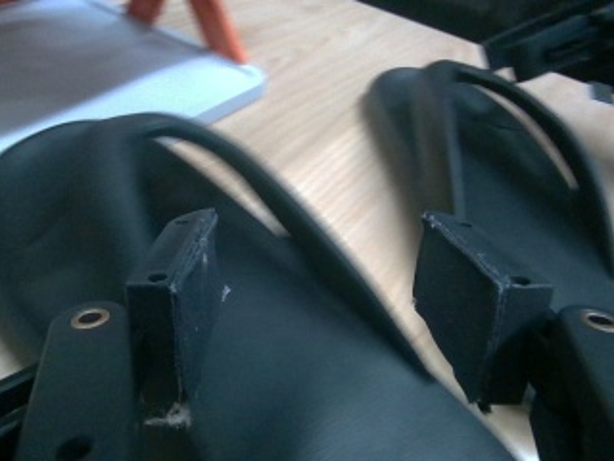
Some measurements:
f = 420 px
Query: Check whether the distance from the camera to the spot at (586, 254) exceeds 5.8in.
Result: Yep.
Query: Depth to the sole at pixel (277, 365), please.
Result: 14.5cm.
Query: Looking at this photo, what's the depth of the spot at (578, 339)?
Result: 6.6cm.
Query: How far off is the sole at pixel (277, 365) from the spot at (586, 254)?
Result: 19.8cm.
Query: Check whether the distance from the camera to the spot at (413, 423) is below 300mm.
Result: Yep.
